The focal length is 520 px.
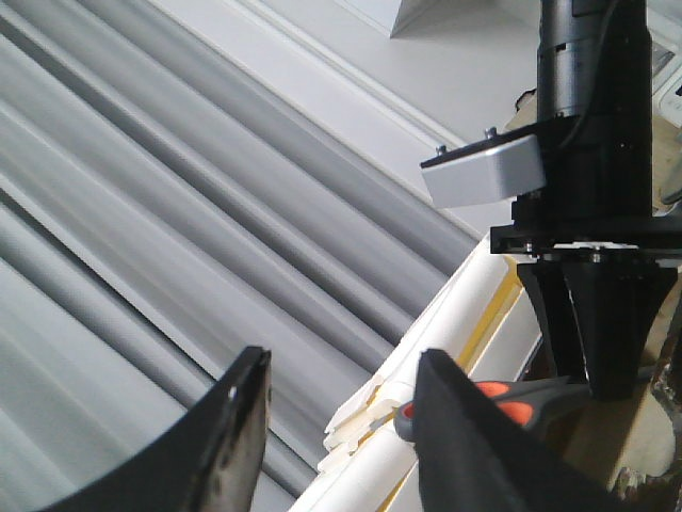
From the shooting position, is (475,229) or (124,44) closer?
(475,229)

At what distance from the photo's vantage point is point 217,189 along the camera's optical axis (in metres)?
1.05

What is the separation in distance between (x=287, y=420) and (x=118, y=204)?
493 mm

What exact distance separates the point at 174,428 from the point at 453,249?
3.345 feet

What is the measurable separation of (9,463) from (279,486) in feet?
1.22

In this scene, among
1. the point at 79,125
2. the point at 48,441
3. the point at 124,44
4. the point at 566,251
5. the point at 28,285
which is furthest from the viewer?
the point at 124,44

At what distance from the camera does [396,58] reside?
4.085ft

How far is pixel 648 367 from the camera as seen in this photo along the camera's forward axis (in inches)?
10.54

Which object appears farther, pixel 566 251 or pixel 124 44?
pixel 124 44

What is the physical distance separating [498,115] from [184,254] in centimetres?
75.7

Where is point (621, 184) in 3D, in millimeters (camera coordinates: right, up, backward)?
(136, 25, -257)

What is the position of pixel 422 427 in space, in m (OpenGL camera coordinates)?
(0.016, -0.038, -0.104)

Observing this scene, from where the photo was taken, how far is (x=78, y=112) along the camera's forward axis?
1.05 meters

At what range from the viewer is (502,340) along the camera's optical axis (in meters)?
0.37

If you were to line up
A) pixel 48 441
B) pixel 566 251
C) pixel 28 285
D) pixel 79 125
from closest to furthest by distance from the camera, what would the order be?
pixel 566 251 < pixel 48 441 < pixel 28 285 < pixel 79 125

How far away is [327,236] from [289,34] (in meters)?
0.52

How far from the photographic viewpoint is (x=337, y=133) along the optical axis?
1.14 metres

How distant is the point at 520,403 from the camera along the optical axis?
25.3cm

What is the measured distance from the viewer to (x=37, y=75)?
108.0 centimetres

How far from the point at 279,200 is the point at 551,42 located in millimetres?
816

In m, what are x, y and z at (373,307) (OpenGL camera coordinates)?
(0.058, -0.132, -0.949)

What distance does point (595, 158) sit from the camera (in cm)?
26.0

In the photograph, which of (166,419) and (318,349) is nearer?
(166,419)
